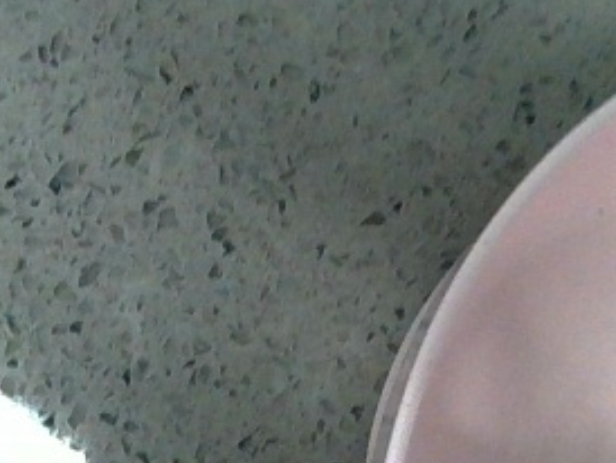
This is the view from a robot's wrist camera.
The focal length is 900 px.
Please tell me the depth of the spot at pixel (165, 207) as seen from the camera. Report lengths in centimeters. Maybe 12.8 centimeters.
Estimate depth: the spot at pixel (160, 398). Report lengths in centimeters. It's roughly 12.5 centimeters from the lens.
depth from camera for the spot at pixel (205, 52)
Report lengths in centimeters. 13.0 centimeters, roughly.
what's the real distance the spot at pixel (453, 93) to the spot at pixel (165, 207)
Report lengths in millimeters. Somewhere around 46 millimeters.
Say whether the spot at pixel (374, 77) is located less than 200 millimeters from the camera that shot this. yes
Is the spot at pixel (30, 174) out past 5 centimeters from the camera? yes
